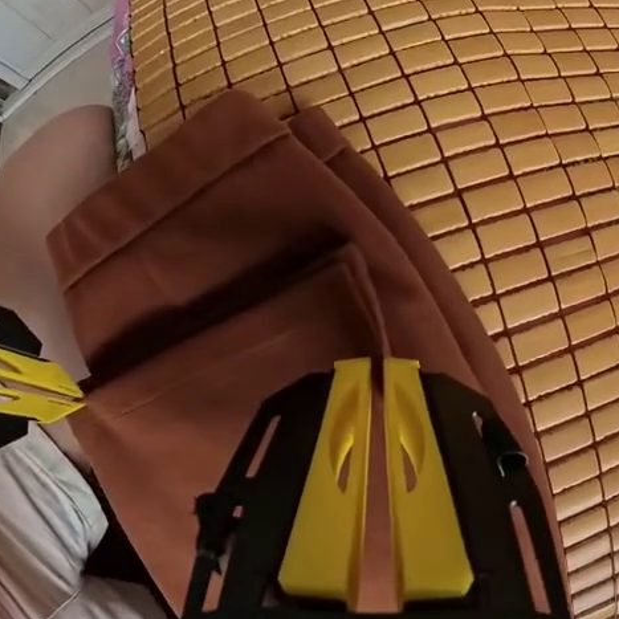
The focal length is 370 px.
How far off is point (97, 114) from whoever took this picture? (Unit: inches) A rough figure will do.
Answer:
About 15 inches from the camera.
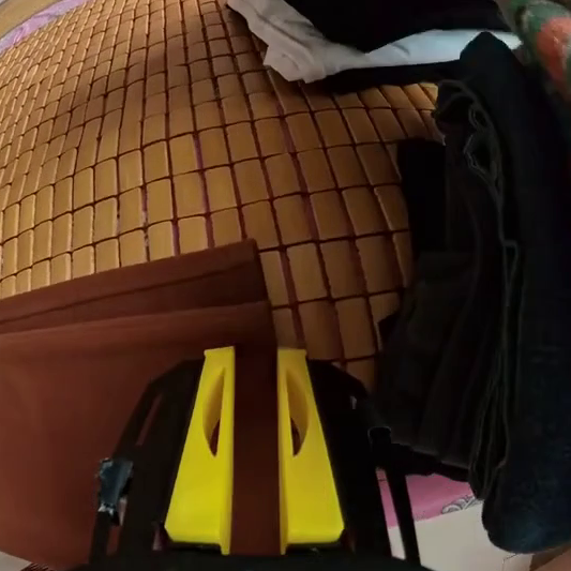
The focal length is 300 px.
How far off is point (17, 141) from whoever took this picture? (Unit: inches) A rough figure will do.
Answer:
About 11 inches from the camera.
